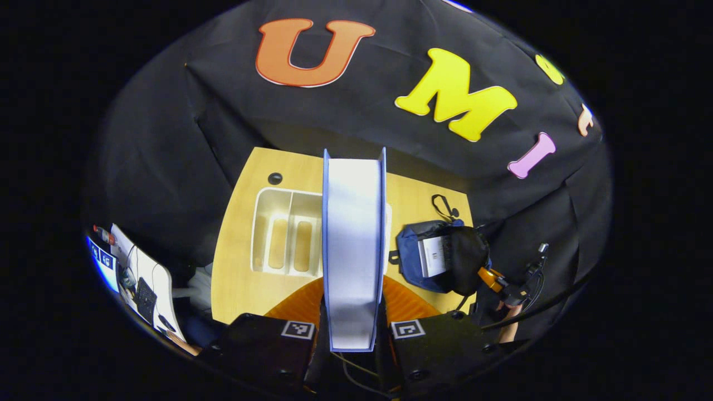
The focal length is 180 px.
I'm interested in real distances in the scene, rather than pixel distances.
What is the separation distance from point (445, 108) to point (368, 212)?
478 mm

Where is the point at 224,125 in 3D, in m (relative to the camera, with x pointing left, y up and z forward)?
(0.504, 0.328, 0.489)

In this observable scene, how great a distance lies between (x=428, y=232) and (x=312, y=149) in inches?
22.47

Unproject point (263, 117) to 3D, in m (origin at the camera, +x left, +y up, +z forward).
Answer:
(0.303, 0.313, 0.472)

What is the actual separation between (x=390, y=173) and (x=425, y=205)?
0.721ft

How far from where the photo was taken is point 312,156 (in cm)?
68.3

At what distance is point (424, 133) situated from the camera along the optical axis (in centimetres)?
50.5

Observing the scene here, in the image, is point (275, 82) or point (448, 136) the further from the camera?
point (448, 136)

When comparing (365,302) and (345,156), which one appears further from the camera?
(345,156)

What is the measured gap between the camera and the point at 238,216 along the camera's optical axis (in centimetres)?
49.1

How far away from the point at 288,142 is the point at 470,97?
0.630 metres

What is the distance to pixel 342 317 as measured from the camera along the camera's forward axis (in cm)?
10.4

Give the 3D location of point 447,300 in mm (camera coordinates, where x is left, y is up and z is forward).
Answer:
(-390, -478, 565)

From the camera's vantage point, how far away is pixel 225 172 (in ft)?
2.565

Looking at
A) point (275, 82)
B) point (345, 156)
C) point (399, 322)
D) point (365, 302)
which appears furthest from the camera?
point (345, 156)

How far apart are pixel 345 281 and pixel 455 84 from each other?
0.510 m

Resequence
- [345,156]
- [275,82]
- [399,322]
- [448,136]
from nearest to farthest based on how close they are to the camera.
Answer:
[399,322]
[275,82]
[448,136]
[345,156]

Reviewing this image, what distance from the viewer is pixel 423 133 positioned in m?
0.508

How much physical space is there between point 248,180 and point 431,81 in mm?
672

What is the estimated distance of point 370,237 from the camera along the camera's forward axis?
0.109 metres

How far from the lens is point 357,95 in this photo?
398mm

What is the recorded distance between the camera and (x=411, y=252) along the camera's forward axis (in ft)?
1.951
